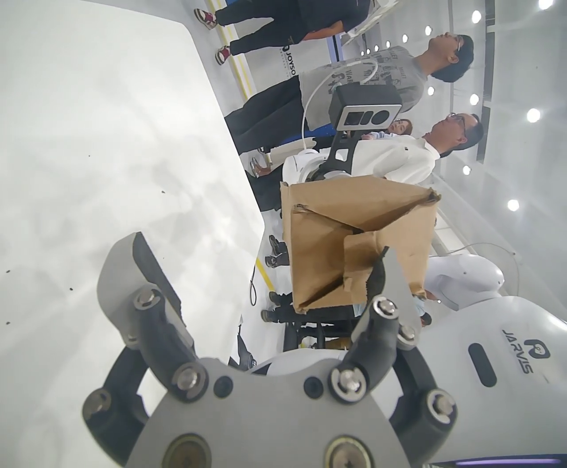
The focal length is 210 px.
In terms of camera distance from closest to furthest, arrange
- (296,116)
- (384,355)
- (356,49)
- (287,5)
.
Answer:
(384,355) → (296,116) → (287,5) → (356,49)

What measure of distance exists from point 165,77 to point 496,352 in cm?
72.6

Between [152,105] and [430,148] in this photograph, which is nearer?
[152,105]

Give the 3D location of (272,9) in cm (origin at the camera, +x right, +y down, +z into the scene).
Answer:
(1.5, -192.5, 166.1)

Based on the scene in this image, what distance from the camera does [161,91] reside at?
0.360m

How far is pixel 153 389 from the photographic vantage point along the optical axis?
26.0 cm

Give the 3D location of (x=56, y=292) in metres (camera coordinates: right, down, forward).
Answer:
(-0.199, 0.051, 0.184)

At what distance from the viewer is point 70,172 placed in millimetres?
211

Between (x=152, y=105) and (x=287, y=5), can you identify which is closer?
(x=152, y=105)

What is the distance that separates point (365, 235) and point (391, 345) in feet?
0.221

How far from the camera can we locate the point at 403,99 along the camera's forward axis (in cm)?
112.3

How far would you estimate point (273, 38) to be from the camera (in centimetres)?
175.5

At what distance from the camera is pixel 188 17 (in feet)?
5.188

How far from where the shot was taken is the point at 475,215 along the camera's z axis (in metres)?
3.697

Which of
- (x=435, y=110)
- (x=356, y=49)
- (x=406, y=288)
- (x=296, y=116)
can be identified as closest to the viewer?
(x=406, y=288)

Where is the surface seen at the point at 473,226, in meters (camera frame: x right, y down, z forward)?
(3.778, -0.218, 3.758)

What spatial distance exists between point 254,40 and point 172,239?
230.5 centimetres

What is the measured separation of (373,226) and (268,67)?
9.624 feet

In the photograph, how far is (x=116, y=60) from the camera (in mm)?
279

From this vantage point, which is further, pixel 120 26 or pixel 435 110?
pixel 435 110

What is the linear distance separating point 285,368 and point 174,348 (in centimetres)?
57.1

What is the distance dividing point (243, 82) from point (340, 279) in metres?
2.840

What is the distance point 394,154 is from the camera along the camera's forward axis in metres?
1.121
